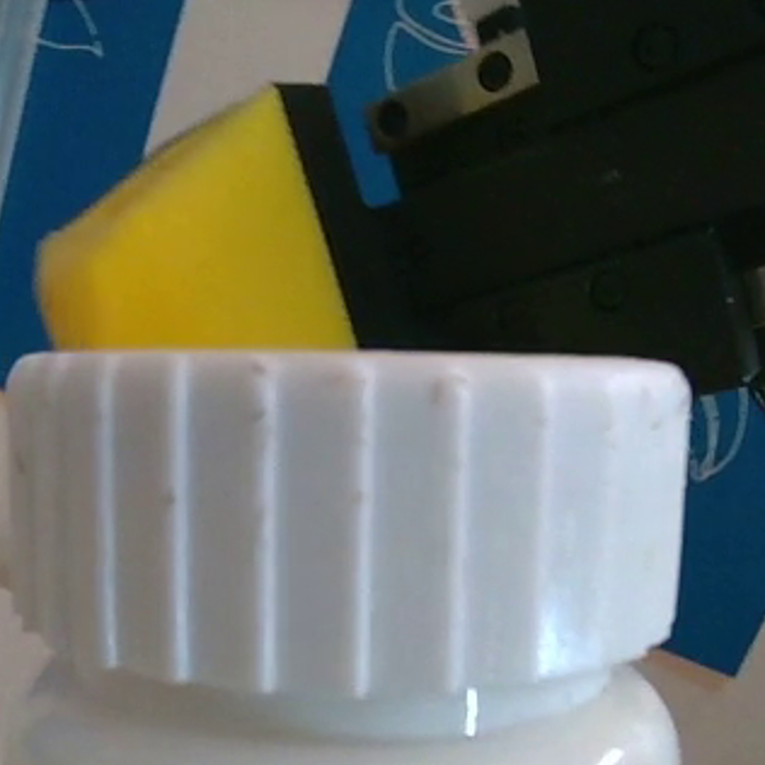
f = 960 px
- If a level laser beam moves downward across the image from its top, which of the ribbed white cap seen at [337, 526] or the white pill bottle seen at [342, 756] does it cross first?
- the ribbed white cap
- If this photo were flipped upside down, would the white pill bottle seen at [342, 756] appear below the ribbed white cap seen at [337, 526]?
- no
